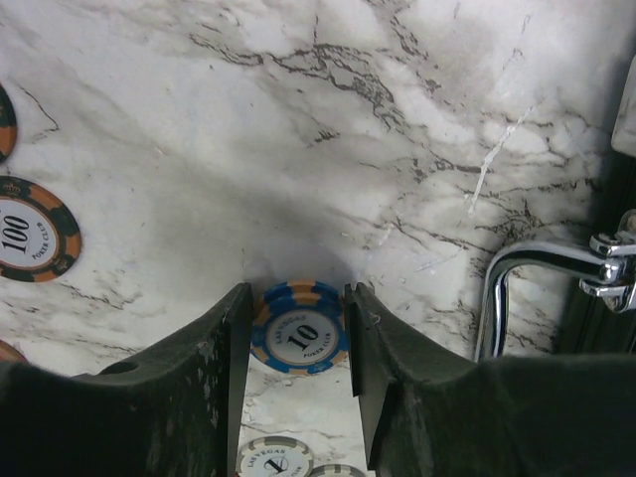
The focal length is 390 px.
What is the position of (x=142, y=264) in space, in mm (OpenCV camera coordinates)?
(-66, 9, 144)

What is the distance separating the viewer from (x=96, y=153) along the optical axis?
12.4cm

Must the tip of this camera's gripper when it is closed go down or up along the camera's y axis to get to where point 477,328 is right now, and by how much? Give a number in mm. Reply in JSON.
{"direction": "down", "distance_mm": 18}

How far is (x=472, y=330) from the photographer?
0.554 ft

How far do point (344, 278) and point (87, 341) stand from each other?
10.9 centimetres

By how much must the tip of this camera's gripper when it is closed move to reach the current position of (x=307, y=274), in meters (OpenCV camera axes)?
(0.001, -0.007, 0.001)

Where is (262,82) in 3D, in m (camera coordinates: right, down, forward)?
(-0.018, -0.048, 0.117)

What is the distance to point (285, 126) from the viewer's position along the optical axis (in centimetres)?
12.4

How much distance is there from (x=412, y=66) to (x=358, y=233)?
5.8 centimetres

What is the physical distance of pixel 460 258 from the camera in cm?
15.1

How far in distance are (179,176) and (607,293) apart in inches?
5.62

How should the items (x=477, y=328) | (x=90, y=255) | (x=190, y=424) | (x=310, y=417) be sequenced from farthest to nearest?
(x=310, y=417) → (x=477, y=328) → (x=90, y=255) → (x=190, y=424)

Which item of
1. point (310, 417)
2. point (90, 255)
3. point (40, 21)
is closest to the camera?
point (40, 21)

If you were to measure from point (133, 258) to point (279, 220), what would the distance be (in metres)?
0.056

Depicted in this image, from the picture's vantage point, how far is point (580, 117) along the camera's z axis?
0.128 meters

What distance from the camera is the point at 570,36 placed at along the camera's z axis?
0.116 m

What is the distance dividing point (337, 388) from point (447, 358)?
0.115 m

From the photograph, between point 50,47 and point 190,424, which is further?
point 50,47

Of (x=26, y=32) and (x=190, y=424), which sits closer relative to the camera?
(x=190, y=424)

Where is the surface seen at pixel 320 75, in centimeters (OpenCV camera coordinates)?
(0.0, -5.0, 11.7)

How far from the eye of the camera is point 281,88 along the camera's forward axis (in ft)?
0.388

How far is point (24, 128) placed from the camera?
0.119m

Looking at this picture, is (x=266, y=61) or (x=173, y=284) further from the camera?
(x=173, y=284)

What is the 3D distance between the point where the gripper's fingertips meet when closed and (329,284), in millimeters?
10

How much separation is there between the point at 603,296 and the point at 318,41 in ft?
0.411

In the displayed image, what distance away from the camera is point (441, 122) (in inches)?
4.95

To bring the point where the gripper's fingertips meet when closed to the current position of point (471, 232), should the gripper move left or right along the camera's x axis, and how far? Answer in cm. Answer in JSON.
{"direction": "right", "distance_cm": 6.2}
